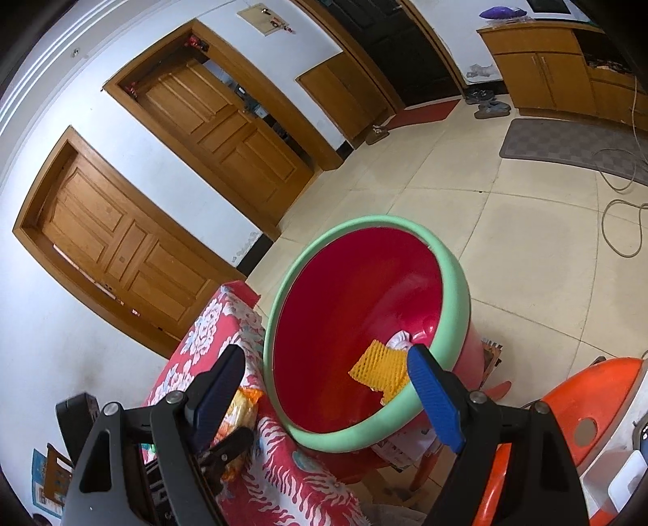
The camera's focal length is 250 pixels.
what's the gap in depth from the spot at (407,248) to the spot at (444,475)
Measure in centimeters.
15.6

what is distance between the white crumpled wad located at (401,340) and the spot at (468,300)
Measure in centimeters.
27.0

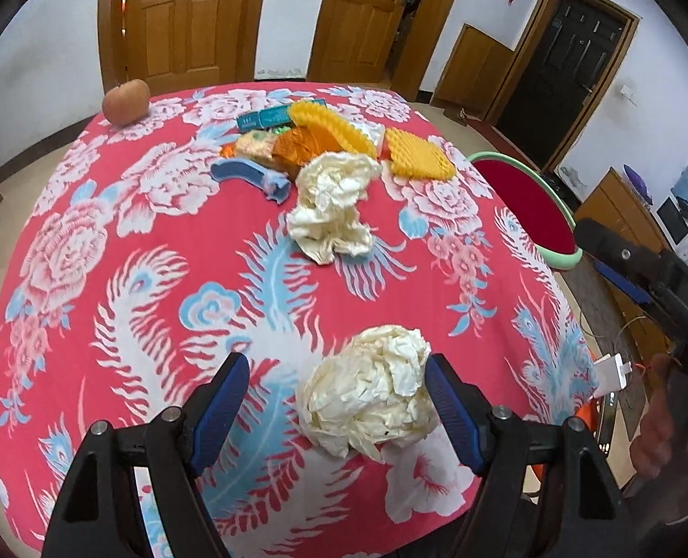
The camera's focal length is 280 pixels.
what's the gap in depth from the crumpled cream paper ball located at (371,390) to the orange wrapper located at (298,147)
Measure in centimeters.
8.6

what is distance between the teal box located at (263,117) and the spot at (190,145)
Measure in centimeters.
8.6

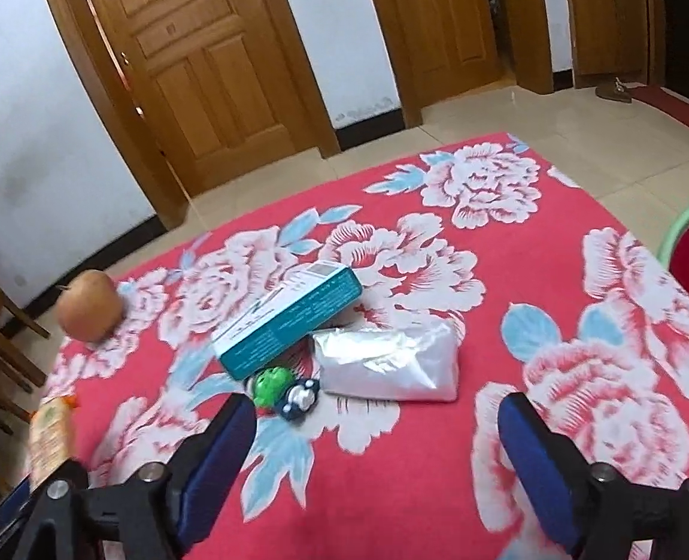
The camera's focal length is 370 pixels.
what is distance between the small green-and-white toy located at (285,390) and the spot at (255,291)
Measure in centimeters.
10.4

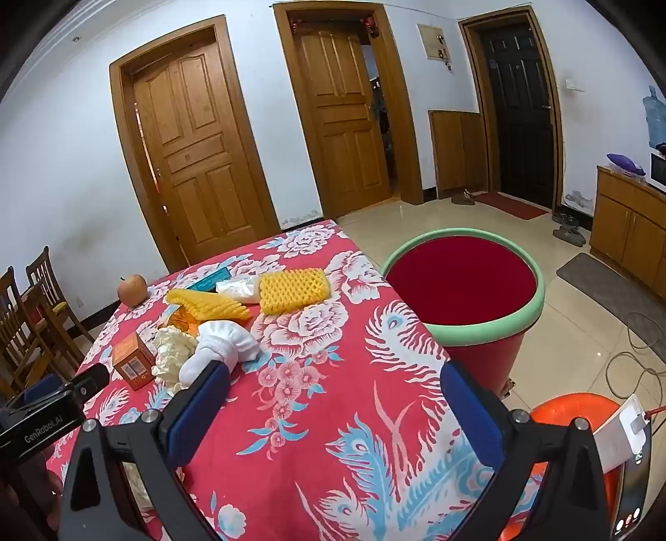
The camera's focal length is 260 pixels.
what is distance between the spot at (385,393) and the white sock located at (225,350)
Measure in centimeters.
13.9

